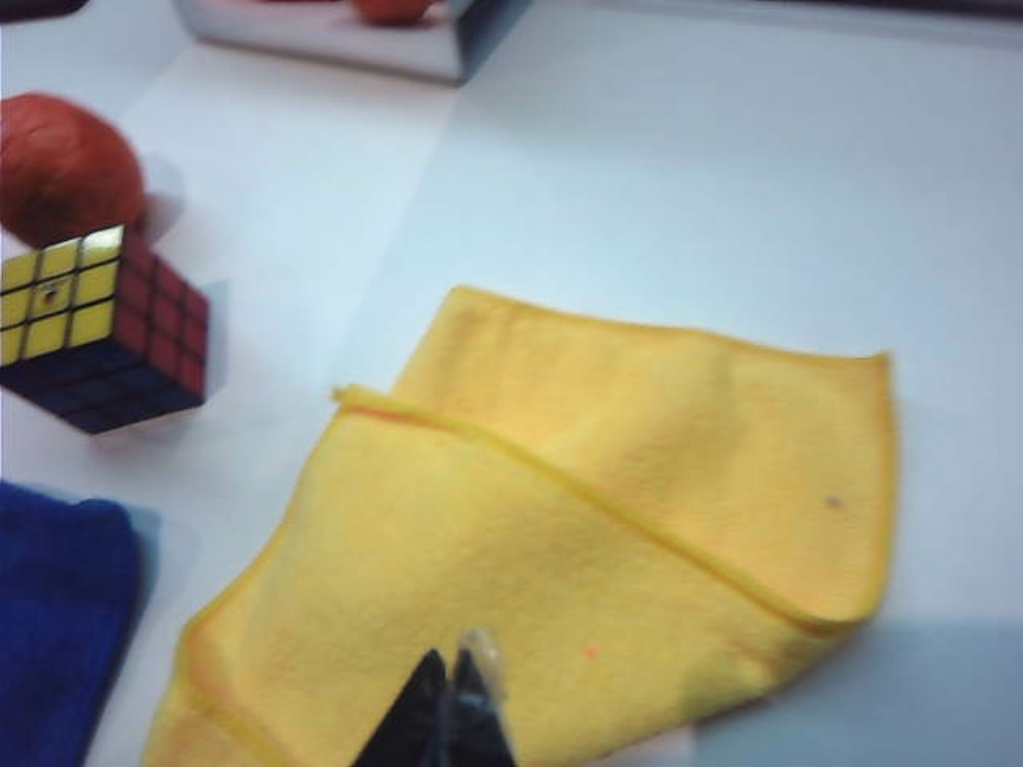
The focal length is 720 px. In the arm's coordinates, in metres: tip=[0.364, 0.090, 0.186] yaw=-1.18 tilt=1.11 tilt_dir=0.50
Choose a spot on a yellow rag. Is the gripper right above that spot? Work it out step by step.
Yellow rag: pixel (656, 504)
Going straight down, the gripper lands at: (594, 753)
Error right in the image ~ 0.022 m
Error up in the image ~ 0.072 m
Image right, in the arm's axes = (cos(yaw), sin(yaw)) = (cos(-1.18), sin(-1.18)) = (0.381, -0.925)
Image up, in the arm's axes = (-sin(yaw), cos(yaw)) = (0.925, 0.381)
Move = error right * image right + error up * image up = 0.022 * (0.381, -0.925) + 0.072 * (0.925, 0.381) = (0.075, 0.007) m
Goal = tip + move = (0.364, 0.090) + (0.075, 0.007) = (0.439, 0.097) m
Length of the move = sqrt(0.075**2 + 0.007**2) = 0.075 m
Lined up (within 0.02 m)? 0.075 >= 0.02, so no
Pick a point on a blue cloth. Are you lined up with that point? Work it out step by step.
Blue cloth: pixel (69, 558)
Going straight down, the gripper lands at: (594, 753)
Error right in the image ~ -0.189 m
Error up in the image ~ 0.062 m
Image right, in the arm's axes = (cos(yaw), sin(yaw)) = (cos(-1.18), sin(-1.18)) = (0.381, -0.925)
Image up, in the arm's axes = (-sin(yaw), cos(yaw)) = (0.925, 0.381)
Move = error right * image right + error up * image up = -0.189 * (0.381, -0.925) + 0.062 * (0.925, 0.381) = (-0.015, 0.198) m
Goal = tip + move = (0.364, 0.090) + (-0.015, 0.198) = (0.349, 0.288) m
Length of the move = sqrt((-0.015)**2 + 0.198**2) = 0.199 m
Lined up (within 0.02 m)? 0.199 >= 0.02, so no
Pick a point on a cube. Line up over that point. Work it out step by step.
Cube: pixel (104, 328)
Going straight down, the gripper lands at: (594, 753)
Error right in the image ~ -0.170 m
Error up in the image ~ 0.134 m
Image right, in the arm's axes = (cos(yaw), sin(yaw)) = (cos(-1.18), sin(-1.18)) = (0.381, -0.925)
Image up, in the arm's axes = (-sin(yaw), cos(yaw)) = (0.925, 0.381)
Move = error right * image right + error up * image up = -0.170 * (0.381, -0.925) + 0.134 * (0.925, 0.381) = (0.059, 0.208) m
Goal = tip + move = (0.364, 0.090) + (0.059, 0.208) = (0.423, 0.298) m
Length of the move = sqrt(0.059**2 + 0.208**2) = 0.216 m
Lined up before moving (within 0.02 m)? 0.216 >= 0.02, so no
